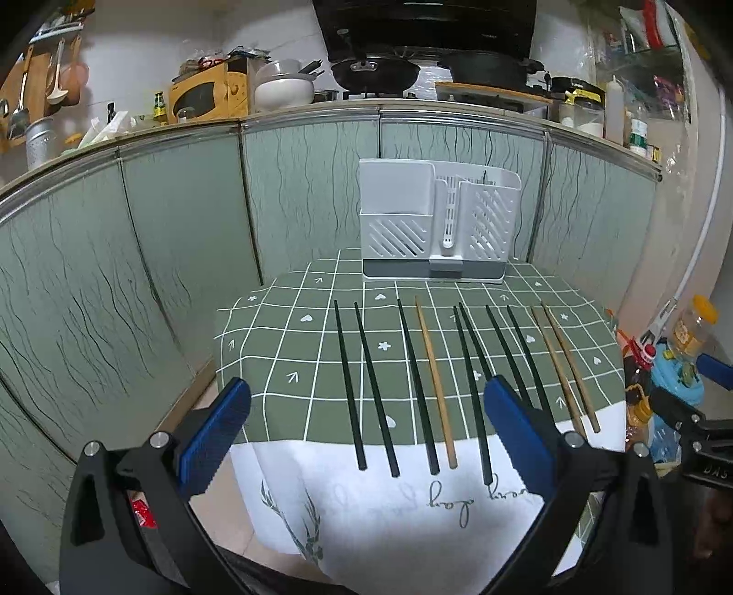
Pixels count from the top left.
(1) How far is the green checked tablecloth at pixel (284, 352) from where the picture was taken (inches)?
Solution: The distance from the camera to the green checked tablecloth at pixel (284, 352) is 12.3 inches.
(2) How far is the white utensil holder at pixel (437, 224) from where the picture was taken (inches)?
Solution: The distance from the camera to the white utensil holder at pixel (437, 224) is 15.5 inches.
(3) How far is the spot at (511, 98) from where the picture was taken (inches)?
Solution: The distance from the camera to the spot at (511, 98) is 26.0 inches.
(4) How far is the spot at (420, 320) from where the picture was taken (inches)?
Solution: The distance from the camera to the spot at (420, 320) is 14.0 inches.
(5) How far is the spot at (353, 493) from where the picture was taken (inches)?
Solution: The distance from the camera to the spot at (353, 493) is 7.2 inches.
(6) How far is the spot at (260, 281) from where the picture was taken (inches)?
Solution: The distance from the camera to the spot at (260, 281) is 40.6 inches.
